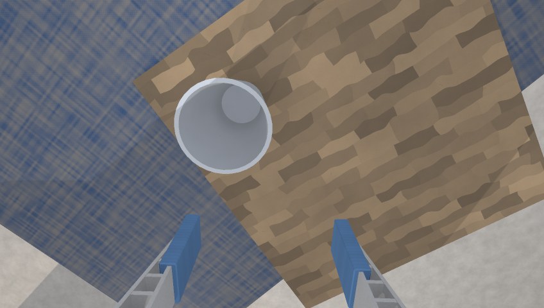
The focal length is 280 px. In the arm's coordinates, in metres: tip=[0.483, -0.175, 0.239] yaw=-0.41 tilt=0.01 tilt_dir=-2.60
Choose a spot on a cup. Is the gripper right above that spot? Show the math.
Cup: pixel (223, 125)
Going straight down, the gripper lands at: (270, 144)
Error right in the picture: about -0.045 m
Error up in the picture: about 0.026 m
Picture right, in the arm's axes = (cos(yaw), sin(yaw)) = (cos(-0.41), sin(-0.41)) = (0.917, -0.399)
Picture up, in the arm's axes = (-sin(yaw), cos(yaw)) = (0.399, 0.917)
Move = error right * picture right + error up * picture up = -0.045 * (0.917, -0.399) + 0.026 * (0.399, 0.917) = (-0.031, 0.042) m
Goal = tip + move = (0.483, -0.175) + (-0.031, 0.042) = (0.452, -0.133) m
Length of the move = sqrt((-0.031)^2 + 0.042^2) = 0.052 m
Lined up (within 0.02 m)? 0.052 >= 0.02, so no
